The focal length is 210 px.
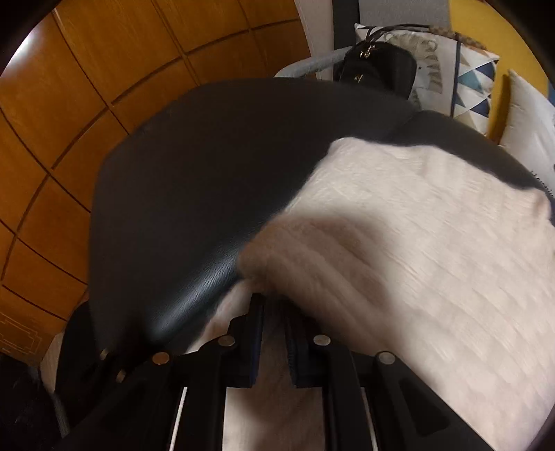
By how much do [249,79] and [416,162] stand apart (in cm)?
53.0

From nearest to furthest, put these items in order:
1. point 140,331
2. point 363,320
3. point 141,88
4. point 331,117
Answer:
point 363,320 → point 140,331 → point 331,117 → point 141,88

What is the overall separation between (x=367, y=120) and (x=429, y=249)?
0.196 meters

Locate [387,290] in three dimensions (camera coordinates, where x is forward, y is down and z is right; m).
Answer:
(0.099, 0.025, 0.060)

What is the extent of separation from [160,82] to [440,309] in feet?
3.460

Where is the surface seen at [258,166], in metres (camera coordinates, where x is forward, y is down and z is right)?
(0.220, -0.084, -0.016)

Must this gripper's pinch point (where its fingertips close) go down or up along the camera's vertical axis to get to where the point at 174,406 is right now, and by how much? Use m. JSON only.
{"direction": "down", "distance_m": 0.023}

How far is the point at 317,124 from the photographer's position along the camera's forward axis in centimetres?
23.6

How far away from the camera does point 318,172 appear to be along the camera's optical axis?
0.150m

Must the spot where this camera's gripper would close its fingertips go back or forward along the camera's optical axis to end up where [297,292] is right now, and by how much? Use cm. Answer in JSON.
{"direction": "back", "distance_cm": 2.4}

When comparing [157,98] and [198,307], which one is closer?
[198,307]

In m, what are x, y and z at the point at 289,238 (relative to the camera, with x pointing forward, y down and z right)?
(0.124, -0.003, 0.009)

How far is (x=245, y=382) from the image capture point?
0.065 metres

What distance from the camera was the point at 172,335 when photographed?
0.151 meters

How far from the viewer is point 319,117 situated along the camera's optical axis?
0.243 m

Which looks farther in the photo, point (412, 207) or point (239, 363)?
point (412, 207)

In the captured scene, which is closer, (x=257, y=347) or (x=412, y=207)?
(x=257, y=347)

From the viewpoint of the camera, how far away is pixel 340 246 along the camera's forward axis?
0.387 ft

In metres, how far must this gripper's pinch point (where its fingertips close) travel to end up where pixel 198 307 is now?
0.067

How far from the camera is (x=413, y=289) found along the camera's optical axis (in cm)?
9.6

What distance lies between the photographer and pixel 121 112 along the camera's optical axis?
58.3 centimetres

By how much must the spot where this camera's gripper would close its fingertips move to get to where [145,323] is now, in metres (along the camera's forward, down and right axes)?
(0.027, 0.035, -0.115)

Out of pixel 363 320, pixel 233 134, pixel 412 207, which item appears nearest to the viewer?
pixel 363 320

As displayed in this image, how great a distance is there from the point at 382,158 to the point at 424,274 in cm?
8.9

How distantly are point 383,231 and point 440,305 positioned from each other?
0.056 m

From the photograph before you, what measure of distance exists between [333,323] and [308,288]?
0.022 metres

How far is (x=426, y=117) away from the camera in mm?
197
